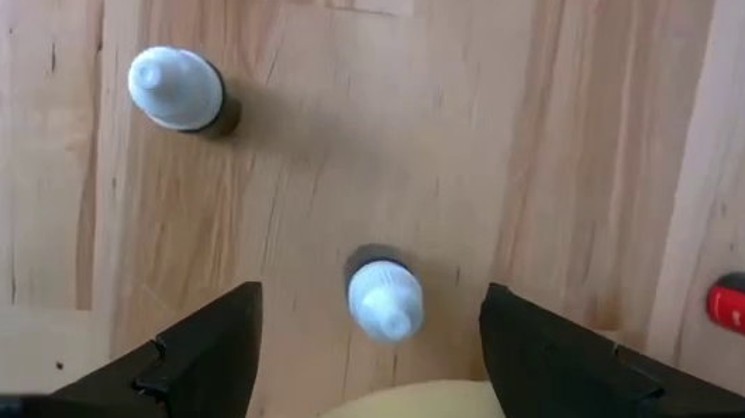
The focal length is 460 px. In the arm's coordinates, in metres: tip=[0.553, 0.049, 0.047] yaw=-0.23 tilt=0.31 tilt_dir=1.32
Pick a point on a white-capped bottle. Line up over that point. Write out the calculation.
White-capped bottle: pixel (386, 299)
Spot straight below the gripper: (380, 308)
Error right in the picture ≈ 0.000 m
Error up in the picture ≈ 0.005 m
Picture right, in the arm's axes = (cos(yaw), sin(yaw)) = (cos(-0.23), sin(-0.23)) = (0.974, -0.228)
Picture up, in the arm's axes = (-sin(yaw), cos(yaw)) = (0.228, 0.974)
Move = error right * picture right + error up * picture up = 0.000 * (0.974, -0.228) + 0.005 * (0.228, 0.974) = (0.001, 0.005) m
Goal = tip + move = (0.553, 0.049) + (0.001, 0.005) = (0.554, 0.054) m
Distance to move = sqrt(0.001^2 + 0.005^2) = 0.005 m
Already lined up (within 0.02 m)? 0.005 < 0.02, so yes
